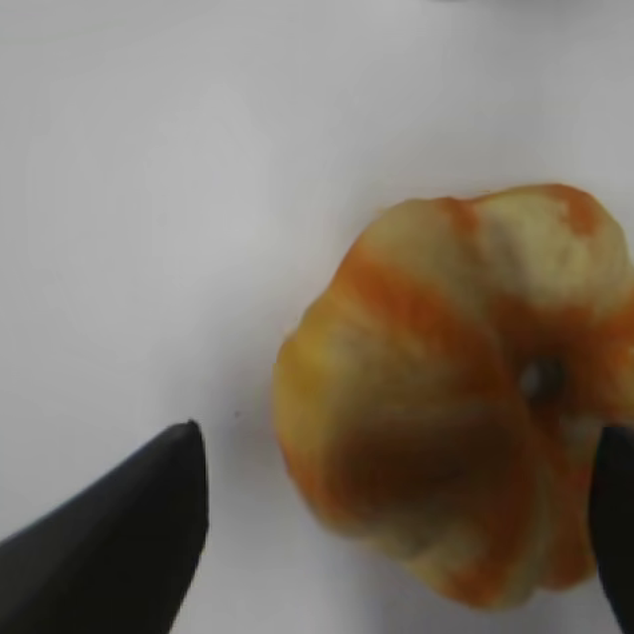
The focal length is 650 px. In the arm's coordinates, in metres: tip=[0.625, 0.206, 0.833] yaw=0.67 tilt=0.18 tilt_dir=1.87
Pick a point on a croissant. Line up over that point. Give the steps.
Croissant: at (477, 393)
Spot straight below the gripper: (393, 448)
Gap right in the image ≈ 0.018 m
Gap up in the image ≈ 0.010 m
Image right, in the arm's axes = (cos(yaw), sin(yaw)) = (cos(0.67), sin(0.67)) = (0.784, 0.621)
Image up, in the arm's axes = (-sin(yaw), cos(yaw)) = (-0.621, 0.784)
Move = gap right * image right + gap up * image up = 0.018 * (0.784, 0.621) + 0.010 * (-0.621, 0.784) = (0.008, 0.019) m
Target = tip + move = (0.625, 0.206) + (0.008, 0.019) = (0.633, 0.225) m
Length of the move = sqrt(0.008^2 + 0.019^2) = 0.021 m
Already lined up (within 0.02 m)? 0.021 >= 0.02, so no
